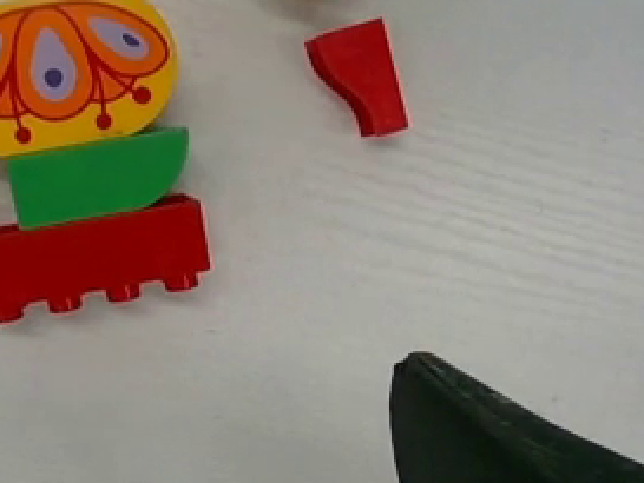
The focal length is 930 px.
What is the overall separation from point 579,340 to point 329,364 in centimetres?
7.9

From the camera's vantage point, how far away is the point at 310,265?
0.279 meters

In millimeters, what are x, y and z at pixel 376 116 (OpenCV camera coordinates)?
(14, -35, 265)

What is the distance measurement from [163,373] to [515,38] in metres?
0.144

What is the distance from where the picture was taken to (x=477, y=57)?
0.286m

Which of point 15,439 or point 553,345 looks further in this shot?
point 553,345

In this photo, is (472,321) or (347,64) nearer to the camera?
(347,64)

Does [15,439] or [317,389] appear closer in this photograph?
[15,439]

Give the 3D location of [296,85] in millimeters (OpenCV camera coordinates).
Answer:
(-8, -45, 273)

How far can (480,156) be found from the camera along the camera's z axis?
0.950ft

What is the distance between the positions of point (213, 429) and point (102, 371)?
38 millimetres

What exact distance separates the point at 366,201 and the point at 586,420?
10.0 cm

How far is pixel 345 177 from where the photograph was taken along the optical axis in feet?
0.917

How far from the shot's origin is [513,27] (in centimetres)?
28.8

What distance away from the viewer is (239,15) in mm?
267

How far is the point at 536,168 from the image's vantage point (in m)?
0.294

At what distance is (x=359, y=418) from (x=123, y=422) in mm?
72

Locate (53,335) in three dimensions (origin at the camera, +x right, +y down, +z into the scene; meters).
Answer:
(-0.078, 0.028, 0.261)

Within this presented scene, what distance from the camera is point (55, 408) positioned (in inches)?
10.37

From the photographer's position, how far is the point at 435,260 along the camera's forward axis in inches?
11.38
